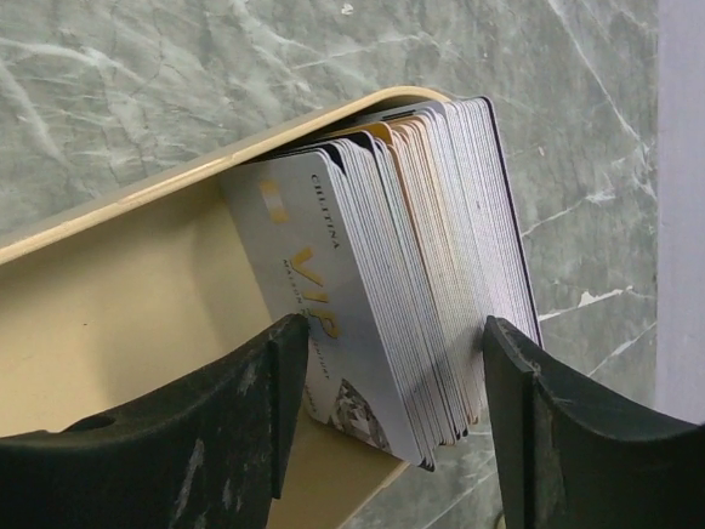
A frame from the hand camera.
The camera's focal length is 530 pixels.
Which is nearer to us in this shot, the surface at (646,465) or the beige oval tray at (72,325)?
The surface at (646,465).

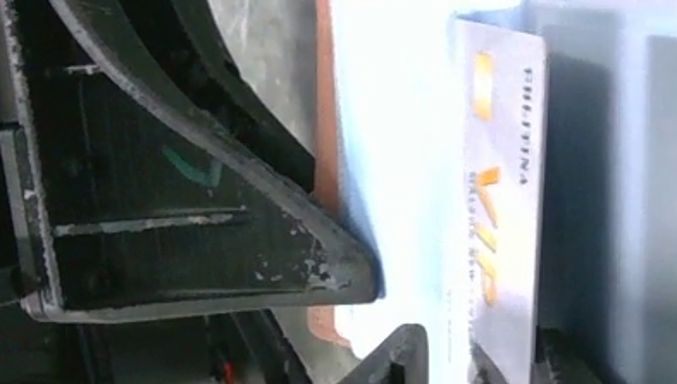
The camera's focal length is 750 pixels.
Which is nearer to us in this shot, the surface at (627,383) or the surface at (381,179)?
The surface at (627,383).

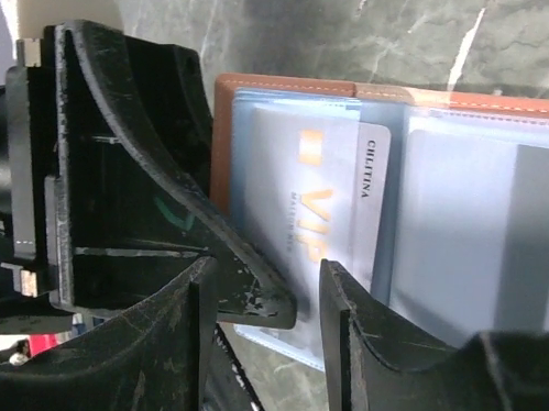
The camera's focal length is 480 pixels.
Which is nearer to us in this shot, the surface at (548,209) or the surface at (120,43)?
The surface at (548,209).

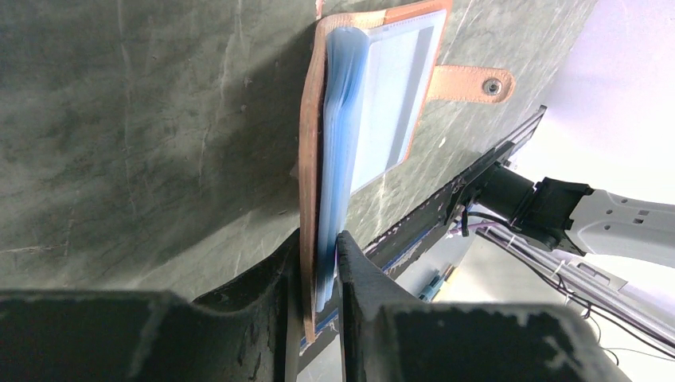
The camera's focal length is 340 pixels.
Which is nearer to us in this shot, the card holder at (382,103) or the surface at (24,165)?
The surface at (24,165).

